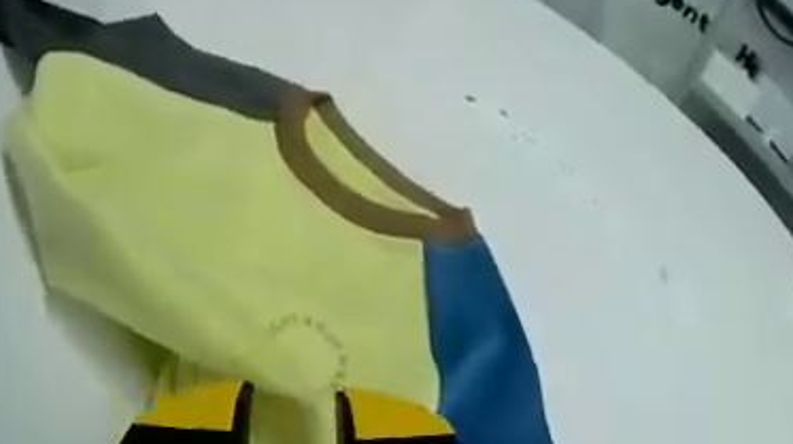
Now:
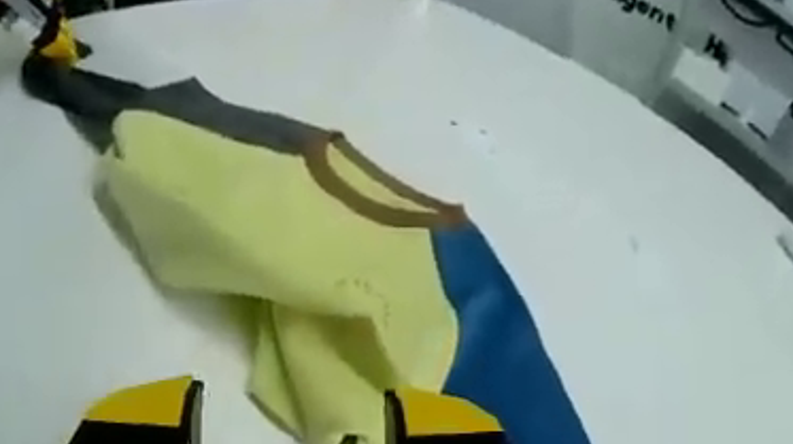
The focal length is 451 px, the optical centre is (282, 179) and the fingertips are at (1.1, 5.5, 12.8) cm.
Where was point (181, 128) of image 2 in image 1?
[120, 78]
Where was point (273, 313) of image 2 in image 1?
[177, 373]
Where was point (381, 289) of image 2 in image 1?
[340, 333]
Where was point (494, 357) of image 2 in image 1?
[482, 436]
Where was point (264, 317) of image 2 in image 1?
[165, 378]
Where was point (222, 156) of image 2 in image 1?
[164, 119]
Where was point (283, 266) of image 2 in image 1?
[206, 296]
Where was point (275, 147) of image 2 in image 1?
[239, 110]
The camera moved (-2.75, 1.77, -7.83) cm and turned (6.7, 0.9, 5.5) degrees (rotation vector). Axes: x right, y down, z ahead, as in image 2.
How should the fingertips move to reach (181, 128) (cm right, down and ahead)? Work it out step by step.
In image 1: (120, 78)
Lens distortion: too large to triangulate
Depth ≈ 31.6 cm
Right of the camera ≈ -7.2 cm
Down from the camera ≈ -3.7 cm
Offset = (right, down, depth) − fingertips = (-7.2, -3.7, 31.6) − (1.1, 5.5, 12.8) = (-8.3, -9.2, 18.8) cm
Between the fingers? no
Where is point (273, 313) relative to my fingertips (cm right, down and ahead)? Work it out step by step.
In image 1: (177, 373)
Lens distortion: significant, but it mostly cancels in the depth
With the camera's turn undone = (177, 373) rotated by (-6.7, -0.9, -5.5) degrees = (186, 450)
Shift in y = 450 − 313 = 137 px
Pixels from centre = 450 − 179 = 271 px
Depth = (focal length × move down − pixels from centre × move ahead) ÷ shift = (451 × 1.77 − 271 × (-7.83)) ÷ 137 = (798.27 − (-2121.93)) ÷ 137 = 2920.2 ÷ 137 = 21.3 cm
Right of the camera ≈ -0.5 cm
Down from the camera ≈ 6.5 cm
Offset = (right, down, depth) − fingertips = (-0.5, 6.5, 21.3) − (1.1, 5.5, 12.8) = (-1.6, 1.0, 8.5) cm
Between the fingers? no
